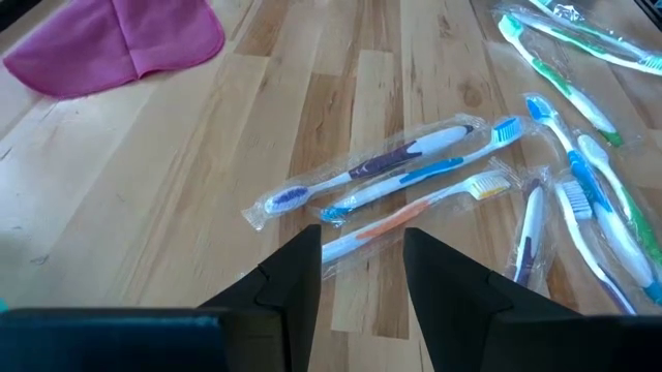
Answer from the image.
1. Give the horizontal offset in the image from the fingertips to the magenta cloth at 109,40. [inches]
left by 9.1
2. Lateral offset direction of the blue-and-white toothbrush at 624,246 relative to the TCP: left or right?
right
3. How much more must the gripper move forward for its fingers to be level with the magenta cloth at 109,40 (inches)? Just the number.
10.1
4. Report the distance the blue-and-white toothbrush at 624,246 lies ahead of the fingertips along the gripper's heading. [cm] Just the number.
9.2
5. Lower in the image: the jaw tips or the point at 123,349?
the point at 123,349
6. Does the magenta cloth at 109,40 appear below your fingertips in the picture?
no
